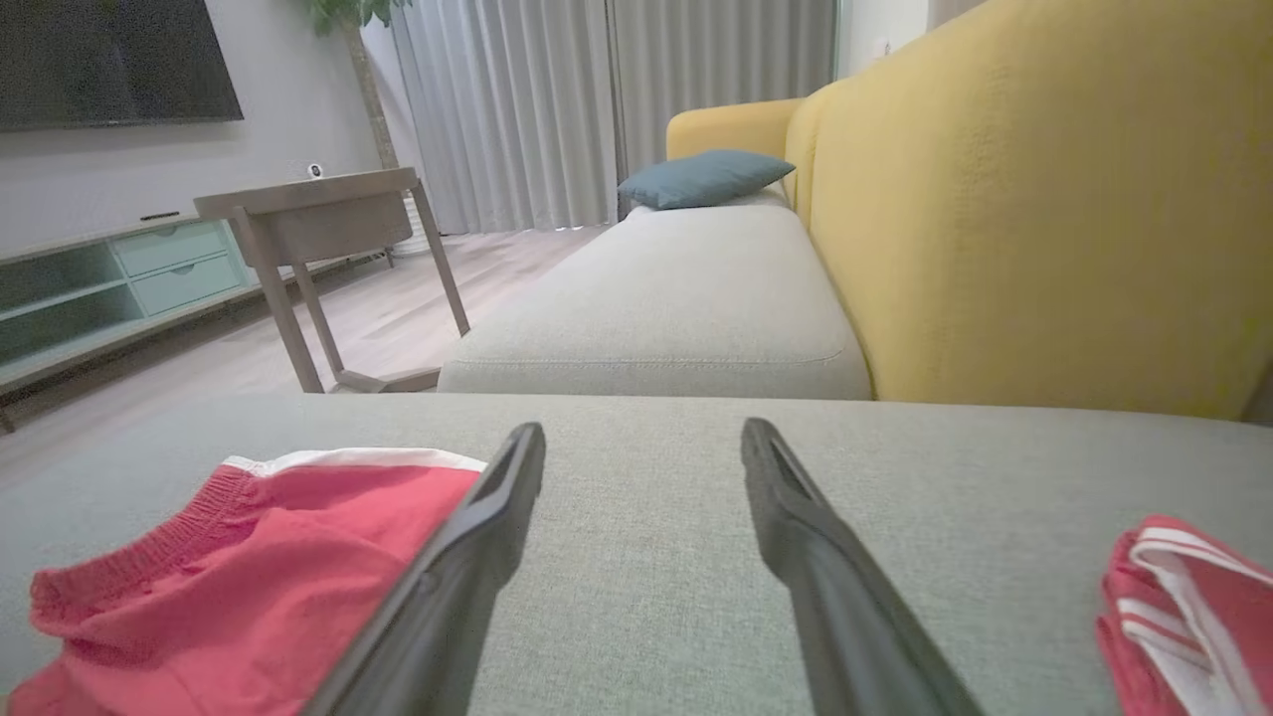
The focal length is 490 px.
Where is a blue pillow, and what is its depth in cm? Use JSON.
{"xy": [700, 180], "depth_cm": 154.8}
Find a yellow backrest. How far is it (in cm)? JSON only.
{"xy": [1036, 202], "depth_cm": 37.1}
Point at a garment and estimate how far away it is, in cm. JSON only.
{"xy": [1160, 623], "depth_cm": 16.1}
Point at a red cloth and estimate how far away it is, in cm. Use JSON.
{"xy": [205, 620], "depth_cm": 19.1}
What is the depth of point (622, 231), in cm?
124.9
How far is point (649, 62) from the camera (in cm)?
319.7
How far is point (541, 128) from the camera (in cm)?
350.7
